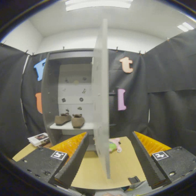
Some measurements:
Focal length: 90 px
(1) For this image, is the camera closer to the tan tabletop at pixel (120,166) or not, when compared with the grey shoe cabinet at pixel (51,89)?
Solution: yes
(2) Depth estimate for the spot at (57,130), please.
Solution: approx. 68.8 cm
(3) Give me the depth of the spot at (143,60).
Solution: approx. 106.9 cm
